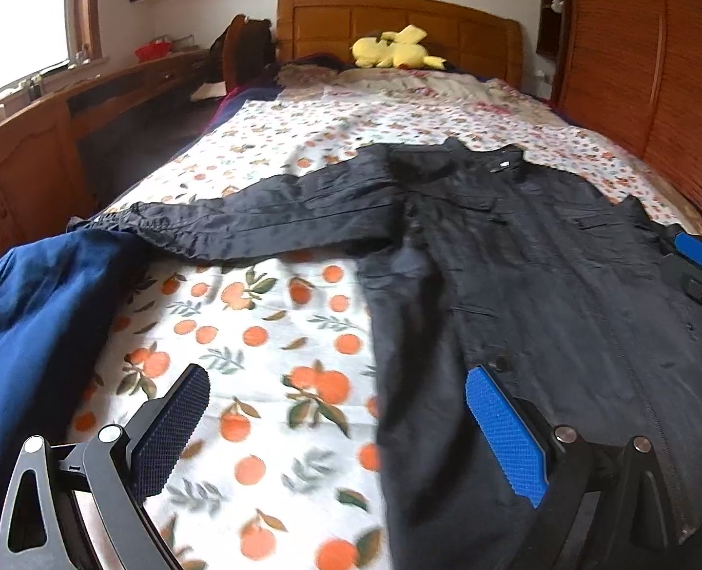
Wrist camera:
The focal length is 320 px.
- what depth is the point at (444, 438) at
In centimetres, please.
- 16.8cm.
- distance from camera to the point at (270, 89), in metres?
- 1.018m.
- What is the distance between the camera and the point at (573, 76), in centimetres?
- 107.4cm.
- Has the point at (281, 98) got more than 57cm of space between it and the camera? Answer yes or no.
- Yes.
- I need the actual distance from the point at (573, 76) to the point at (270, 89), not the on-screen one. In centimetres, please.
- 152.8cm.
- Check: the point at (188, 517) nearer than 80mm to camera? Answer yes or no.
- No.
